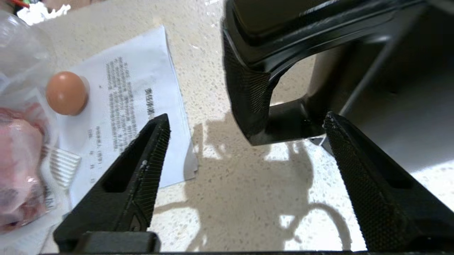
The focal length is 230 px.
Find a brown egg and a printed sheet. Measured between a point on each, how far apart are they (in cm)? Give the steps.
Brown egg: pixel (66, 92), depth ≈ 29.4 cm
Printed sheet: pixel (135, 99), depth ≈ 30.2 cm
Difference across the image ≈ 8.7 cm
Depth difference = 30.2 − 29.4 = 0.8 cm
Straight-line distance = √(difference across the image² + depth difference²) = √(8.7² + 0.8²) = 8.7 cm
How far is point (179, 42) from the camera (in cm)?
31.4
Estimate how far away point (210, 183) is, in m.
0.248
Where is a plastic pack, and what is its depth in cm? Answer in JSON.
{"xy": [17, 159], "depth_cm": 27.7}
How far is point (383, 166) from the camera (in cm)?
8.8
